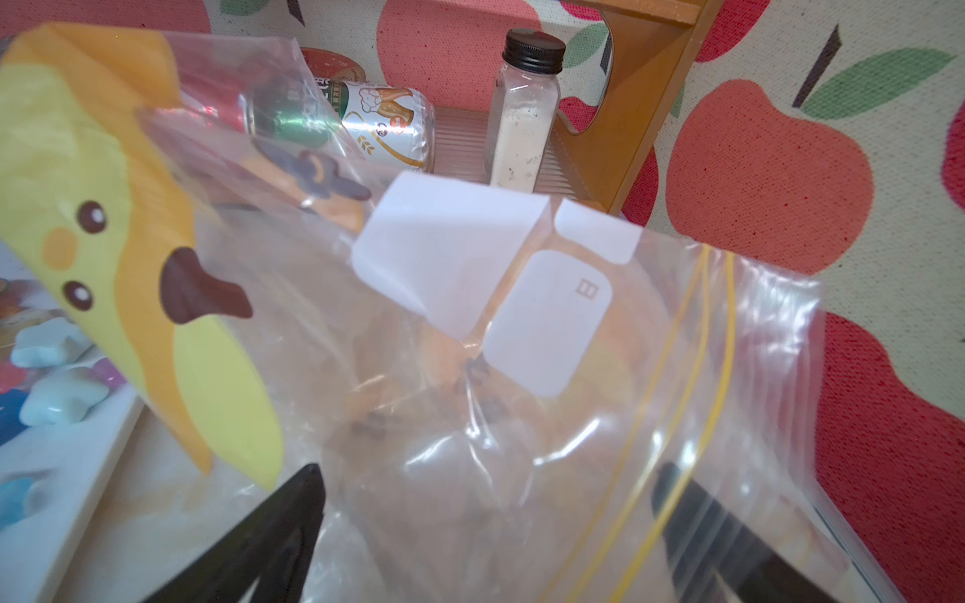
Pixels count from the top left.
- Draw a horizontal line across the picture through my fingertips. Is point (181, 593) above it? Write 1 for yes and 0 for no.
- 0.
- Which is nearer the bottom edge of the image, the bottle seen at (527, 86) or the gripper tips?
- The gripper tips are nearer the bottom of the image than the bottle seen at (527, 86).
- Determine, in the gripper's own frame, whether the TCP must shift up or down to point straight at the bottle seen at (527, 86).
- Shift up.
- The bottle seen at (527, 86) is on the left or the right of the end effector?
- Looks like right.
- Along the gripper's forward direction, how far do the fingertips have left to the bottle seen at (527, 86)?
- I'd say 20.9 cm.
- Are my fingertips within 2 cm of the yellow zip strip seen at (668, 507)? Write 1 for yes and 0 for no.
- 0
